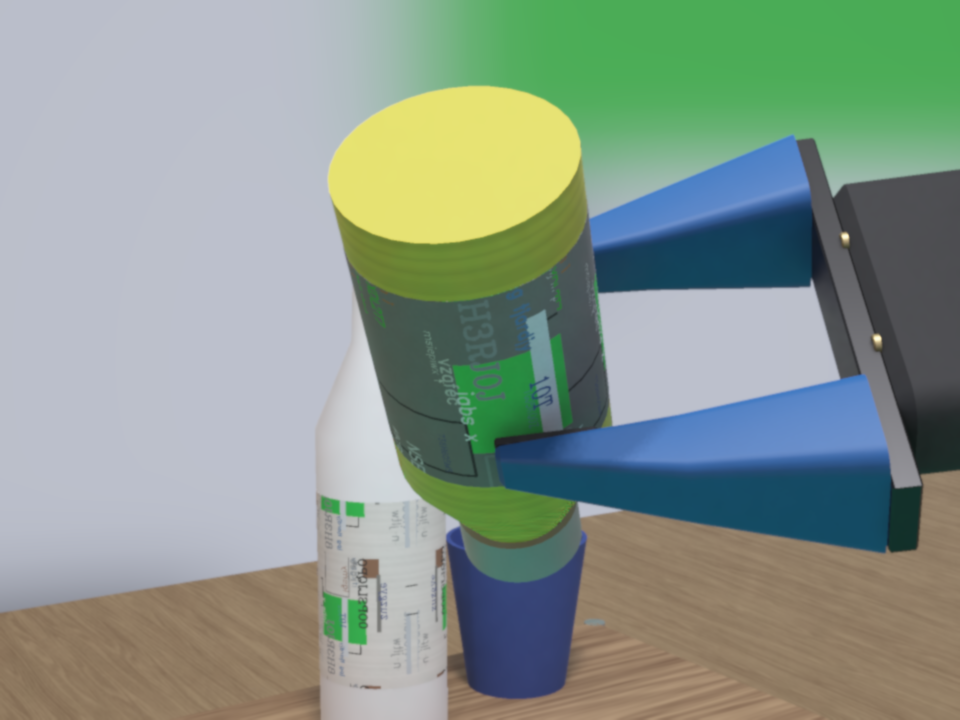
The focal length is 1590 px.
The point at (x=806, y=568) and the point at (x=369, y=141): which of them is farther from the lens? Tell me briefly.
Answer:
The more distant is the point at (x=806, y=568).
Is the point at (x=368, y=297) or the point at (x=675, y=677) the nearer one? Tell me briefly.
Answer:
The point at (x=368, y=297) is nearer the lens.
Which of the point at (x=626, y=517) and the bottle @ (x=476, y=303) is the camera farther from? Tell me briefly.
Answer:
Farther: the point at (x=626, y=517)
